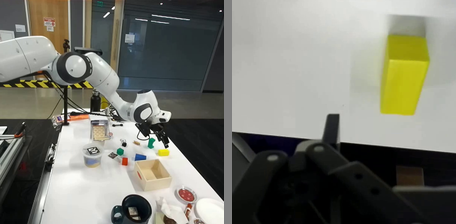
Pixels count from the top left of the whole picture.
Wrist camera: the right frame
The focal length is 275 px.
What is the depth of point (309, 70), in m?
0.246
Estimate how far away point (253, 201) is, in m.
0.088
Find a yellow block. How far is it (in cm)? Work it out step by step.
Pixel: (404, 83)
Edge pixels: (400, 114), (410, 35)
Size in pixels = sqrt((410 - 400)^2 + (114 - 35)^2) = 80 px
Physical size ≈ 6.3 cm
Depth = focal length * physical size / size in pixels = 275 * 6.3 / 80 = 21.7 cm
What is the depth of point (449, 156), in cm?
164.3
